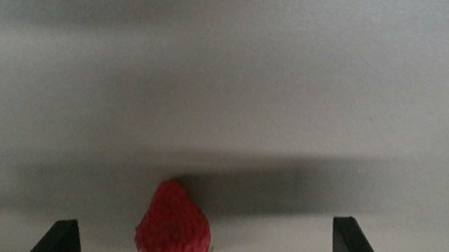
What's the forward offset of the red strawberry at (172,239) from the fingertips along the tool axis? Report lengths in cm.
0.5 centimetres or so.

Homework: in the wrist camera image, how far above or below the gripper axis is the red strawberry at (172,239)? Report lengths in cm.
Target offset 0.8 centimetres down.

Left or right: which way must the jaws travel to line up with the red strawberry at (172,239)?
Left for the red strawberry at (172,239).

